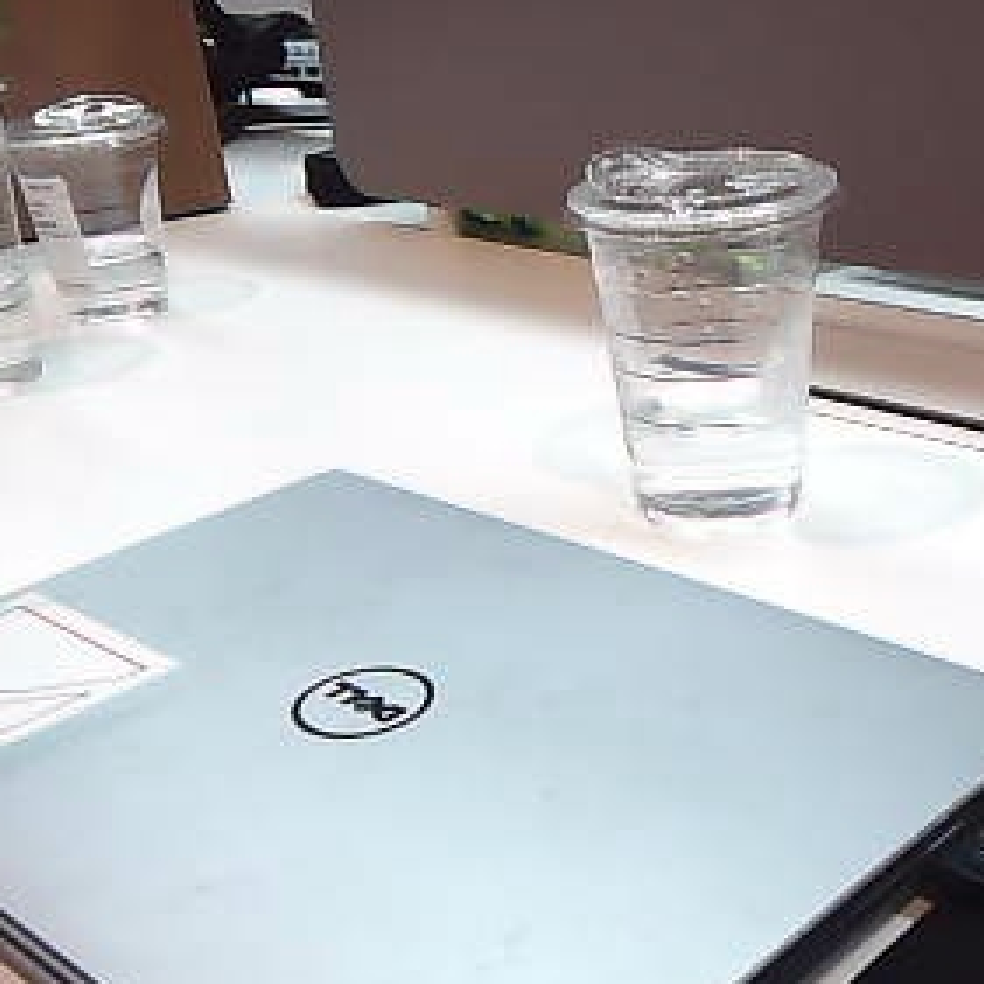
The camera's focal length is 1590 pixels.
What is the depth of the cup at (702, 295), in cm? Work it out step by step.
Physical size ≈ 13.3 cm
Endpoints: (702, 152), (702, 527)
Apparent size = 527 - 152 = 375 px
Depth = focal length * physical size / apparent size = 1590 * 13.3 / 375 = 56.4 cm
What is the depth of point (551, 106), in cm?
94.5
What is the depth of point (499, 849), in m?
0.379
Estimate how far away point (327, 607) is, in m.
0.506
